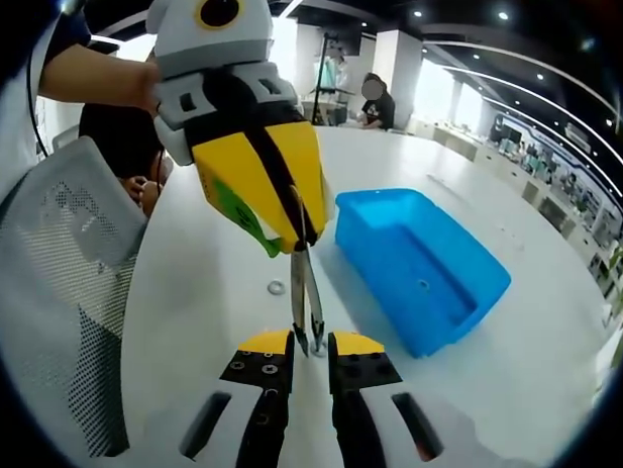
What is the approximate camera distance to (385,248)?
156 millimetres

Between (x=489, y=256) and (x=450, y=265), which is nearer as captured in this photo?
(x=489, y=256)

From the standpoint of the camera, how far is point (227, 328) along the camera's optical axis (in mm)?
143

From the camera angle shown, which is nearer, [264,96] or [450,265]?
[264,96]

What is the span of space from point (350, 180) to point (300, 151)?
310 millimetres

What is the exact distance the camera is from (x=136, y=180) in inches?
21.21

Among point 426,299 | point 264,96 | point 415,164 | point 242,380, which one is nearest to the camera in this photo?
point 242,380

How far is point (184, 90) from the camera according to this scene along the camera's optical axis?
0.263 ft

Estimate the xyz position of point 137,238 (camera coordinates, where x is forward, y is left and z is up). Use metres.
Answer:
(0.214, 0.230, -0.005)

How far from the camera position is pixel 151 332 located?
0.12 metres

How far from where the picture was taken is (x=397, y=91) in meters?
3.17

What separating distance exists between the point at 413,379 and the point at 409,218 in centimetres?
19.5

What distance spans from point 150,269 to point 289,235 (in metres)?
0.19

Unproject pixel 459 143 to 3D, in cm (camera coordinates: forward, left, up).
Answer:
(222.7, -204.1, 125.8)

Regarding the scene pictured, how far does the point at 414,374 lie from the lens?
0.403ft

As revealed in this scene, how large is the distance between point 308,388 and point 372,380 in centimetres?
7.5

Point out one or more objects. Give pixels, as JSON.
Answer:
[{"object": "tweezers", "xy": [300, 289]}]

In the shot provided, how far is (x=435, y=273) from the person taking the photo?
0.21 metres
